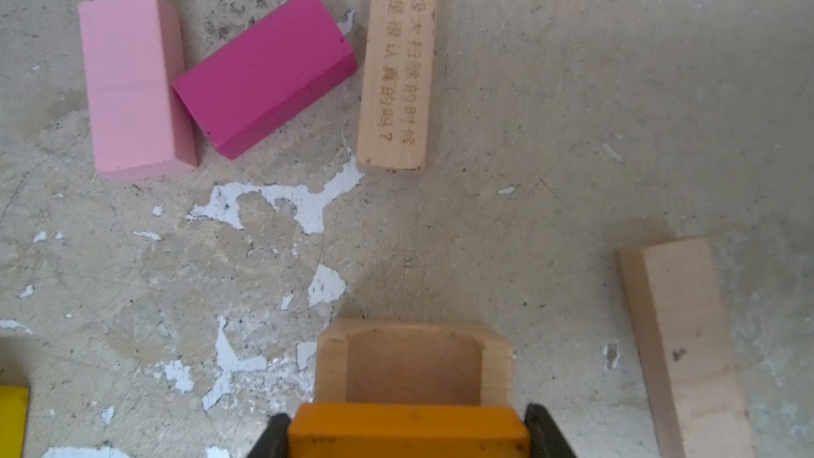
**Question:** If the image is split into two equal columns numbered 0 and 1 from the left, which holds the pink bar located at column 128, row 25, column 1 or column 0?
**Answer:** column 0

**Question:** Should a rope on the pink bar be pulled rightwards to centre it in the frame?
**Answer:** yes

